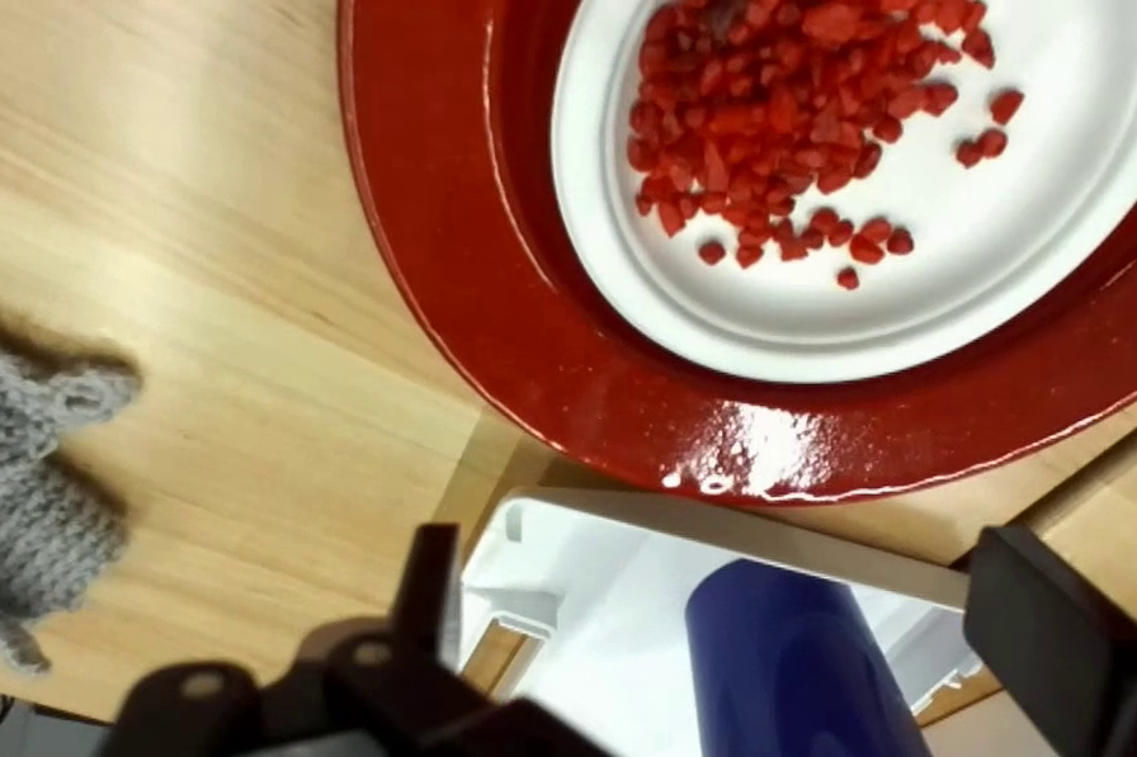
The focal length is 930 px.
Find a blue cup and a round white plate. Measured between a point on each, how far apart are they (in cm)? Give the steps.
Blue cup: pixel (802, 705), depth ≈ 30.6 cm
Round white plate: pixel (1010, 217), depth ≈ 25.0 cm
Offset in the image plane ≈ 15.2 cm
Depth offset = 30.6 - 25.0 = 5.6 cm
Total distance = √(offset in the image plane² + depth offset²) = √(15.2² + 5.6²) = 16.2 cm
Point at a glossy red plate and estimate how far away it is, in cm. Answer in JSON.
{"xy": [683, 429], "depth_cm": 28.5}
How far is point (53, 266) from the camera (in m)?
0.257
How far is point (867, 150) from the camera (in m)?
0.237
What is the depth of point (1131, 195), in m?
0.237
